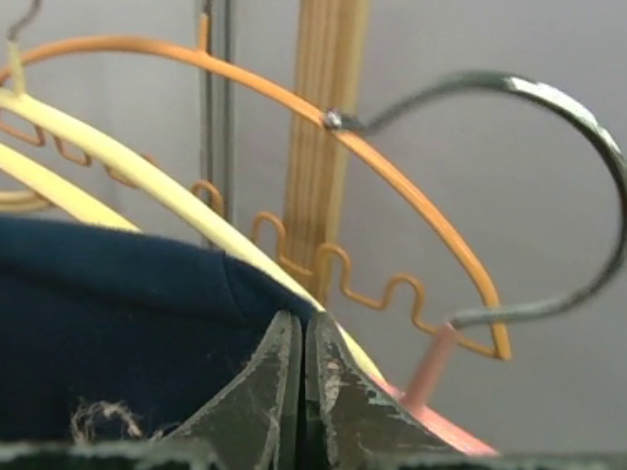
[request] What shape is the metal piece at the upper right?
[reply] A curved hook
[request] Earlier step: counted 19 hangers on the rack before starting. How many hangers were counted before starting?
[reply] 19 hangers were counted before starting.
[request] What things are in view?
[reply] Hangers, dark cloth, gripper fingers, wooden post, grey wall
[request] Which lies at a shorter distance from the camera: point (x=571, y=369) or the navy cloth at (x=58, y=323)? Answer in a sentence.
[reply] The navy cloth at (x=58, y=323) is in front.
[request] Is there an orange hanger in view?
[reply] Yes, there is.
